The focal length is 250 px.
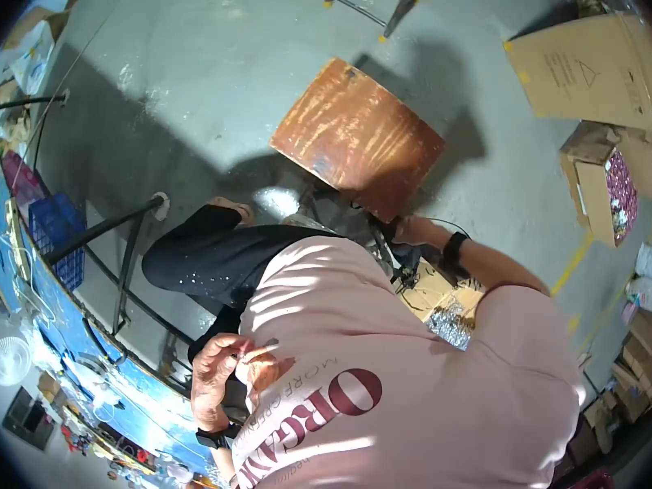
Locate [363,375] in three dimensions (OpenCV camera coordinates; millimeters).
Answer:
(28, 101, 173)

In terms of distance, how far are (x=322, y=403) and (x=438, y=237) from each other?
37.1 cm

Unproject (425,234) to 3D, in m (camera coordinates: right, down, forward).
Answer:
(0.192, -0.019, 0.458)

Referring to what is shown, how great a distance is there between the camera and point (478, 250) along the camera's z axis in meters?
0.341

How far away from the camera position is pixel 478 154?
82.5cm

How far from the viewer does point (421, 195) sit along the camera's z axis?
91.6 centimetres

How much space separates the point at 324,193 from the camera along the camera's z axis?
0.910 m

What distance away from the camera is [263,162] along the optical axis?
2.862ft

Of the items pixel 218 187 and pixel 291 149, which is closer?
pixel 291 149

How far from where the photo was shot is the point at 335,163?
1.572 ft

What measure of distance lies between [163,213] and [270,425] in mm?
1019

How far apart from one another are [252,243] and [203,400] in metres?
0.255

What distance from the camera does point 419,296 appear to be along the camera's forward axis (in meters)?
0.829

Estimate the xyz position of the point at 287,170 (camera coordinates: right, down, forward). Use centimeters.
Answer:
(-14.4, -27.0, 88.9)

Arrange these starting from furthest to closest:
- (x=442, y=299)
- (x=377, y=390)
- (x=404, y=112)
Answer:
1. (x=442, y=299)
2. (x=404, y=112)
3. (x=377, y=390)

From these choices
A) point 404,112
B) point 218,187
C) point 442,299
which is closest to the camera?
point 404,112

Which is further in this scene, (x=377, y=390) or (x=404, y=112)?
(x=404, y=112)

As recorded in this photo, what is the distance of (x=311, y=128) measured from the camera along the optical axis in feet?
1.491

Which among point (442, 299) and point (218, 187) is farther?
point (218, 187)

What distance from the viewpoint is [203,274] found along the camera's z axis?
1.298 ft

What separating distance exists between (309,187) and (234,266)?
1.895 ft

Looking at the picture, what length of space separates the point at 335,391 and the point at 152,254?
0.491 m

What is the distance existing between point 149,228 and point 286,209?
636mm
